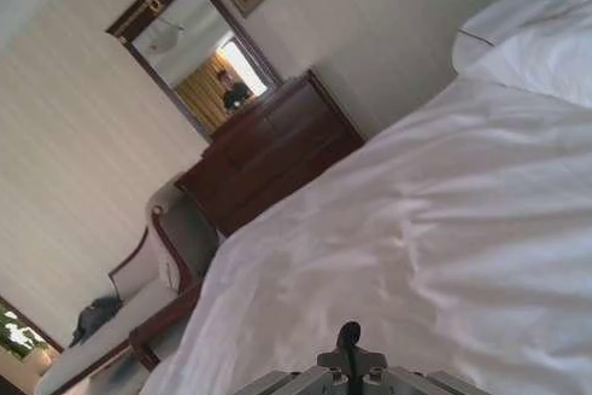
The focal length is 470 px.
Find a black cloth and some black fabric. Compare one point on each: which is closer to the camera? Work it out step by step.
Black cloth: at (233, 98), depth: about 333.3 cm
Black fabric: at (105, 308), depth: about 375.2 cm
Comparison: 333.3 < 375.2
Closer to the camera: black cloth
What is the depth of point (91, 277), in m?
3.959
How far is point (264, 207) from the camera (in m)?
3.174
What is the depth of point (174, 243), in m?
3.043
